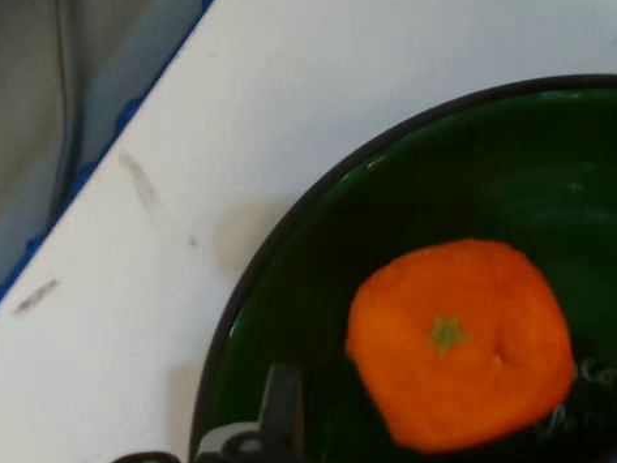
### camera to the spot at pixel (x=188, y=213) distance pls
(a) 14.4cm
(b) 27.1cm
b

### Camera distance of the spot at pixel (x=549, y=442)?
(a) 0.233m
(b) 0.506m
a

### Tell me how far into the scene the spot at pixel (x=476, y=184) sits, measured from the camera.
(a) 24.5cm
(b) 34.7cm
a

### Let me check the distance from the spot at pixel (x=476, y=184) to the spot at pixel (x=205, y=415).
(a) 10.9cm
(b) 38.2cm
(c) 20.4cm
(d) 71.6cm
a

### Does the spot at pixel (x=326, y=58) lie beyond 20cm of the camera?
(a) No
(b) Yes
b

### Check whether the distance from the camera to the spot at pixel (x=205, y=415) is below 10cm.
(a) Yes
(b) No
b

